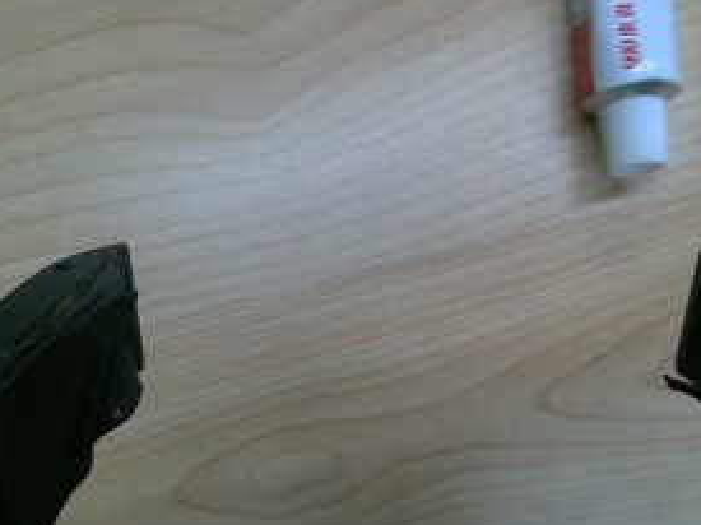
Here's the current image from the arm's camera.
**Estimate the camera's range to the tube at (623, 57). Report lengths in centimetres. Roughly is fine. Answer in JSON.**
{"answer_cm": 13}

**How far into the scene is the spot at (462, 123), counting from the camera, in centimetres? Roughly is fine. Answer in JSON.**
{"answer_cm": 15}

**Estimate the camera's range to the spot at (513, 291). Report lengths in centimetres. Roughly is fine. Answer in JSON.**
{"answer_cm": 14}

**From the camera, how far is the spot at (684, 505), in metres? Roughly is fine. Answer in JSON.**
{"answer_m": 0.14}

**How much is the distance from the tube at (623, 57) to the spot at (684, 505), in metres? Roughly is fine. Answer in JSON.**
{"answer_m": 0.11}

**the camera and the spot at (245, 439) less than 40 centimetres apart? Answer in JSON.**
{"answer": true}

